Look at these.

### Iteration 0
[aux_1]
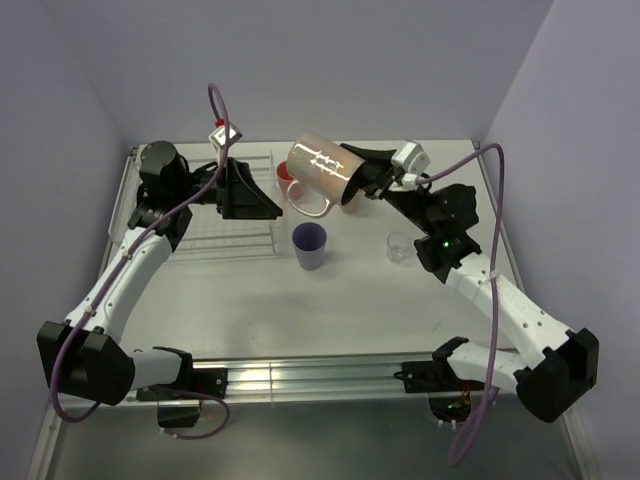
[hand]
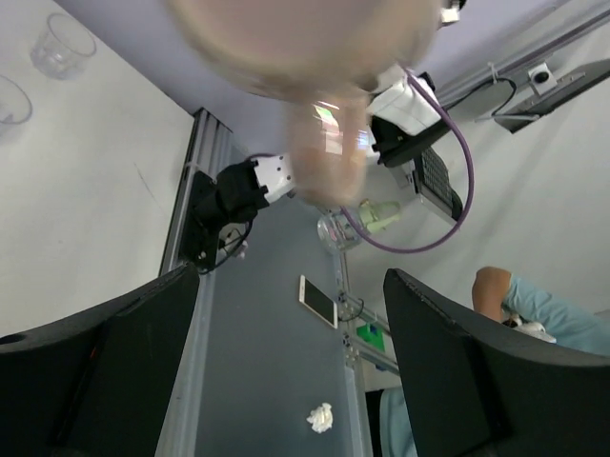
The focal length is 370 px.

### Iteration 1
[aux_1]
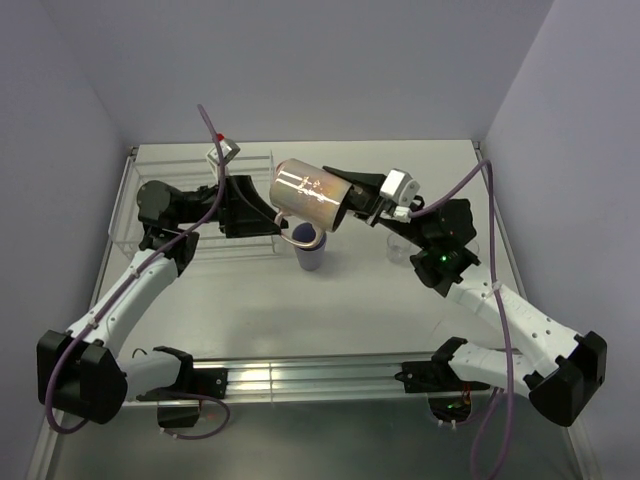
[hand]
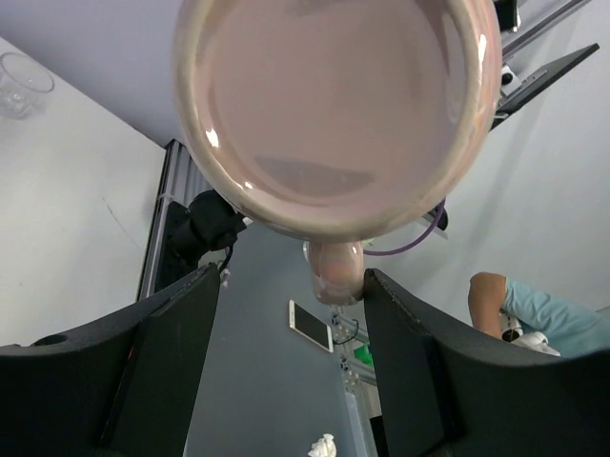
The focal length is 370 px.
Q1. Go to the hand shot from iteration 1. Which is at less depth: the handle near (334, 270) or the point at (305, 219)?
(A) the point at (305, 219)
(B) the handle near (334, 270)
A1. (A)

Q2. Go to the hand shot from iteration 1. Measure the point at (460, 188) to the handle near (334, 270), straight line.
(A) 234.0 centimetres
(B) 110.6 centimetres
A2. (B)

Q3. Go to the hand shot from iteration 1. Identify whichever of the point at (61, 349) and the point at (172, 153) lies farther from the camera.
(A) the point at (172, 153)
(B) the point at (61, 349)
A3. (A)

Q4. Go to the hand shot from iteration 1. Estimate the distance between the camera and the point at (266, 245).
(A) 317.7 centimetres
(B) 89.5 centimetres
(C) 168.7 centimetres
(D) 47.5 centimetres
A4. (B)

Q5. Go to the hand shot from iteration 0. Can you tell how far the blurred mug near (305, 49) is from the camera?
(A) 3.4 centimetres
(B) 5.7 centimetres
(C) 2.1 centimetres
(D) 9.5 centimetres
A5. (D)

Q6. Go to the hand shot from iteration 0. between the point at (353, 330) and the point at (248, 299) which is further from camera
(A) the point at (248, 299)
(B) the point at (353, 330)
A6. (B)

